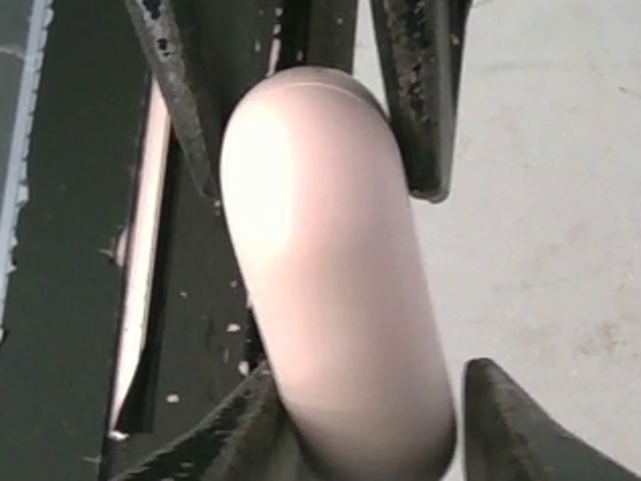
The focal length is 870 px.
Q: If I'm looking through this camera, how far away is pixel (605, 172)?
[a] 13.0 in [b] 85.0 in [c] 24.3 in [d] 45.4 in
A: [a] 13.0 in
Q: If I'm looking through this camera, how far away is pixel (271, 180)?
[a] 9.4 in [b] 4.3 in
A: [b] 4.3 in
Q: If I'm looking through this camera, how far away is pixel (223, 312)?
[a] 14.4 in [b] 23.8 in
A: [a] 14.4 in
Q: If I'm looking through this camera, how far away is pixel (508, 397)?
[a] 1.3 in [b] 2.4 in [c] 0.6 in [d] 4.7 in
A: [d] 4.7 in
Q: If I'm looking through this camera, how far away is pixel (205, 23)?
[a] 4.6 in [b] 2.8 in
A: [a] 4.6 in
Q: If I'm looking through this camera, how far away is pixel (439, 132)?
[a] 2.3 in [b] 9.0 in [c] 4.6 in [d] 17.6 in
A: [c] 4.6 in
